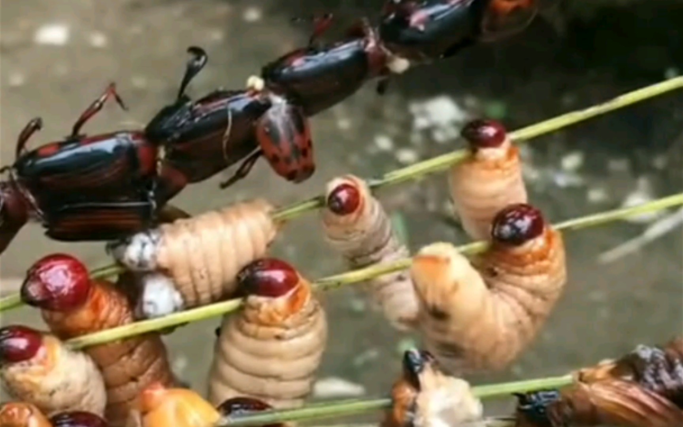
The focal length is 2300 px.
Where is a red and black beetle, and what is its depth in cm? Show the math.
Pixel: (229, 134)
Edge pixels: (145, 131), (310, 135)
Size in the image = √((310 - 145)² + (135 - 131)²) = 165 px
Physical size ≈ 2.2 cm
Depth = focal length · physical size / size in the image = 2300 · 2.2 / 165 = 30.7 cm
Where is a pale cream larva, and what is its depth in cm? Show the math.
Pixel: (197, 256)
Edge pixels: (143, 281), (276, 222)
Size in the image = √((276 - 143)² + (281 - 222)²) = 145 px
Physical size ≈ 2.0 cm
Depth = focal length · physical size / size in the image = 2300 · 2.0 / 145 = 31.7 cm
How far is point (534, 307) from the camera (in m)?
0.309
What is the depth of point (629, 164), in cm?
46.4
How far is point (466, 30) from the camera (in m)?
0.318
